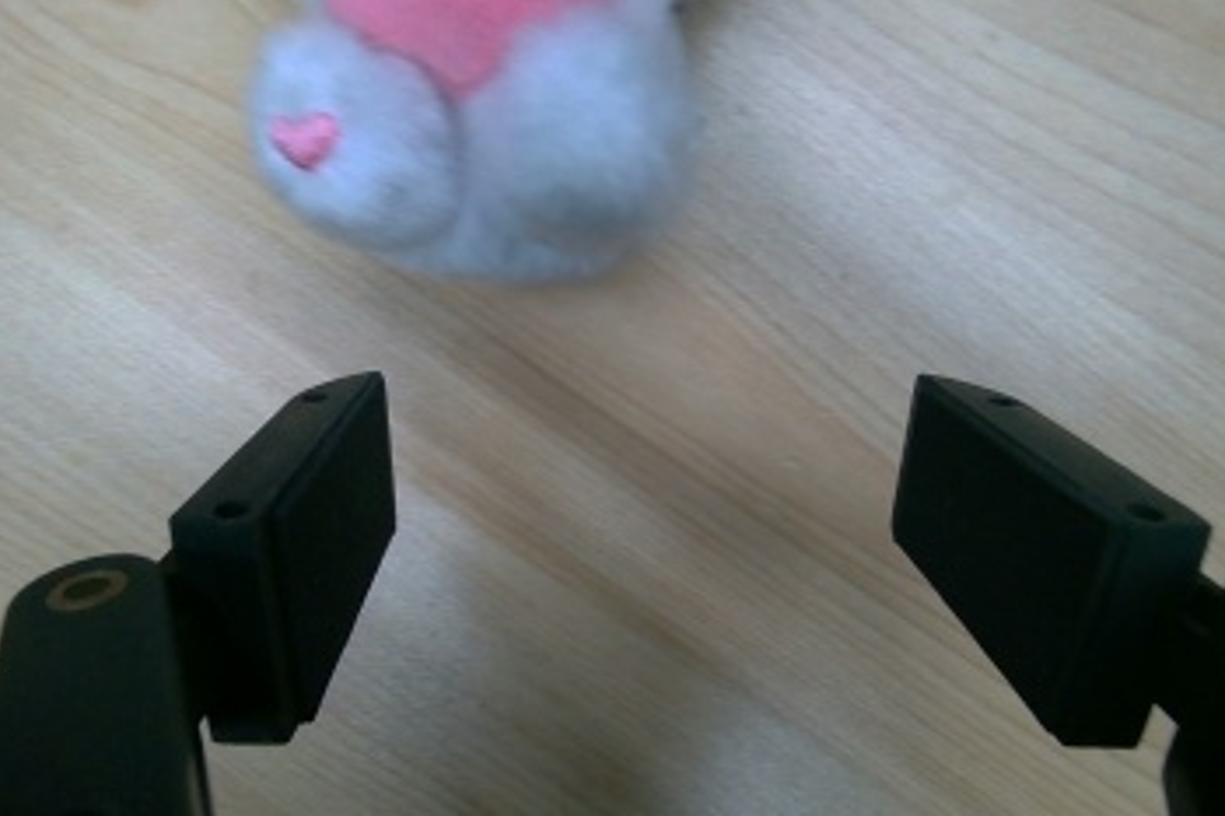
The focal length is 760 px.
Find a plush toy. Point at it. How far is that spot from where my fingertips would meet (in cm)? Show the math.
Where the fingertips would meet: pixel (643, 439), depth ≈ 11.2 cm
Plush toy: pixel (474, 106), depth ≈ 7.9 cm
Ahead = object depth − fingertip depth = 7.9 − 11.2 = -3.3 cm
Right of the fingertips ≈ -2.0 cm
Down from the fingertips ≈ -3.6 cm
Straight-line distance = √(ahead² + right² + down²) = √((-3.3)² + (-2.0)² + (-3.6)²) = 5.3 cm
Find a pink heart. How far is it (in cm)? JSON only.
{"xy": [302, 134], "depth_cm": 8.0}
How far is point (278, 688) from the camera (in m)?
0.068
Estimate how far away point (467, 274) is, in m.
0.101
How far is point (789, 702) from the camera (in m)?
0.131
